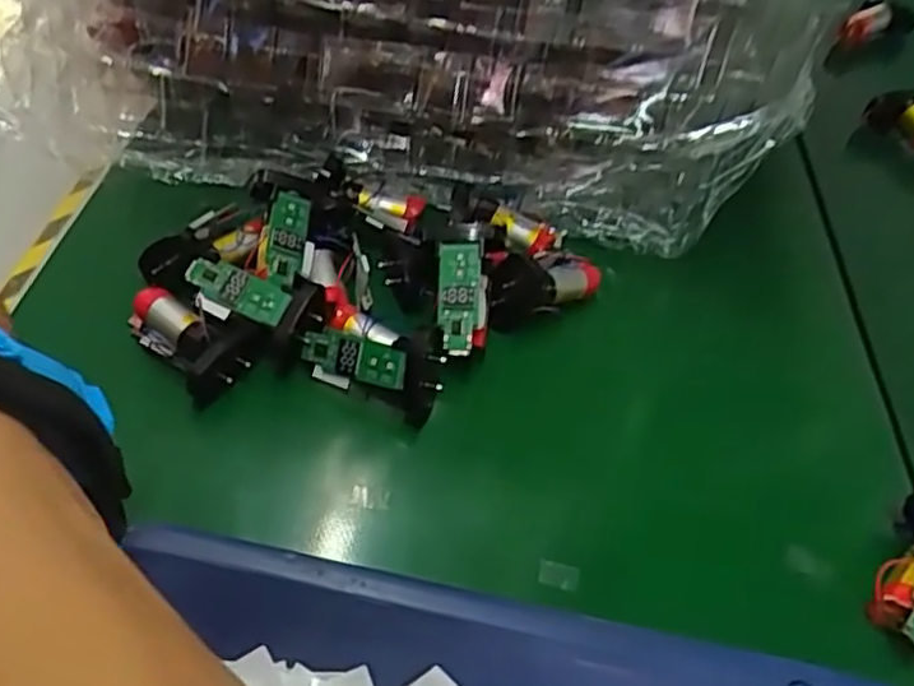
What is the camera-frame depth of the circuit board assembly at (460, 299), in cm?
30.8
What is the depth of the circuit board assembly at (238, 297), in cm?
31.0
